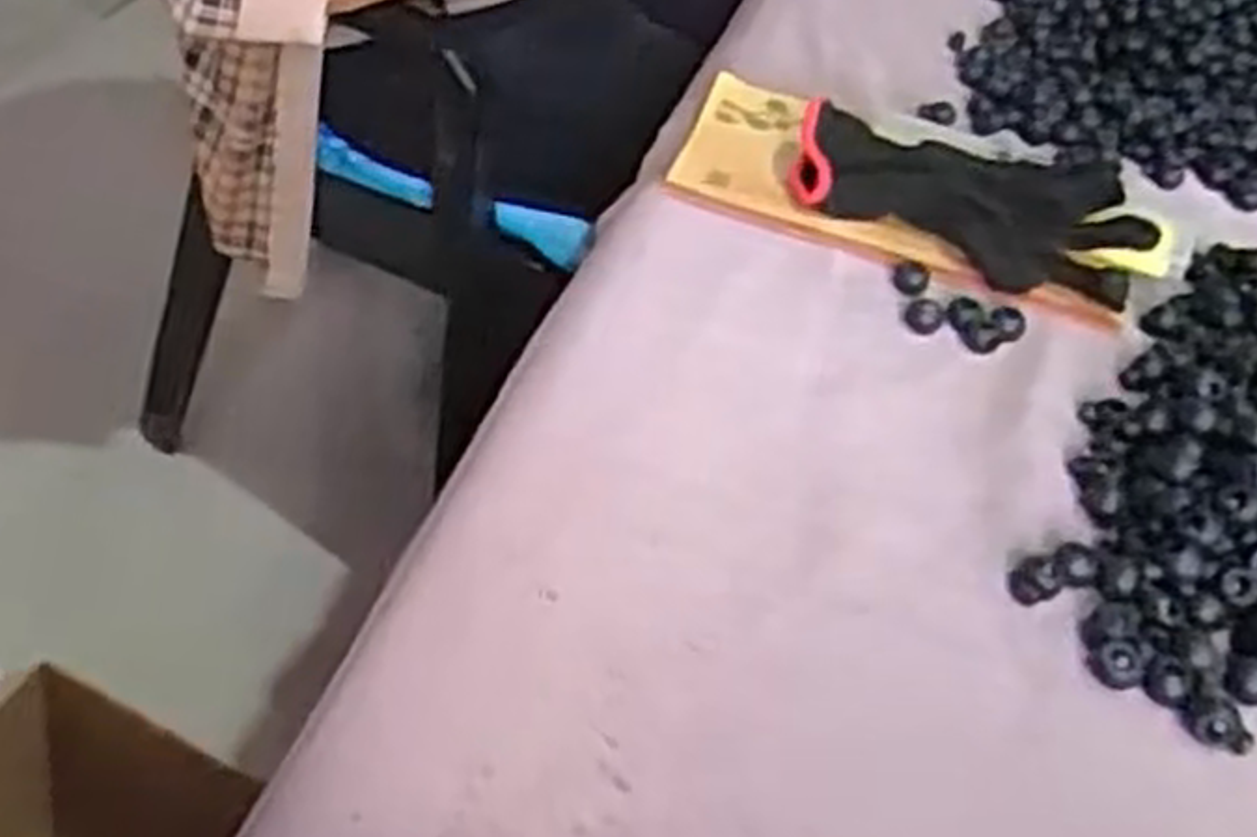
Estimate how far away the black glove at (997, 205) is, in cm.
68.3
